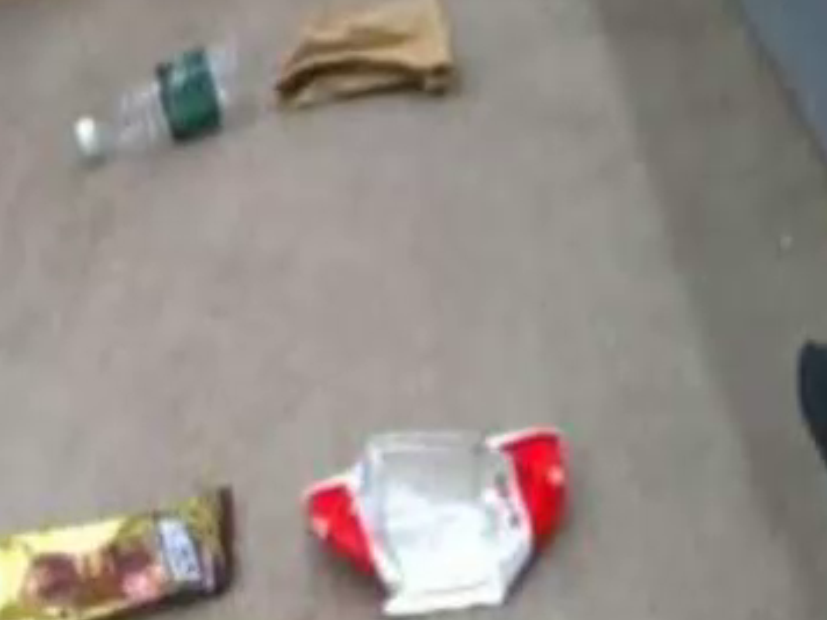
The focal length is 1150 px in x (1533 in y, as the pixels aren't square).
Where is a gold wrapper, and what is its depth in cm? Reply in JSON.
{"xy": [5, 597], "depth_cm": 73.8}
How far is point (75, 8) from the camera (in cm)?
155.7
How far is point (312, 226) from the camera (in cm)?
101.0
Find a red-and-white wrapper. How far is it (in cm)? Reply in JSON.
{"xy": [440, 516], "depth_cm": 68.0}
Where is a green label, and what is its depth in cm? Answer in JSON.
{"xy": [184, 80], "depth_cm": 116.4}
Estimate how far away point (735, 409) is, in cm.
72.8
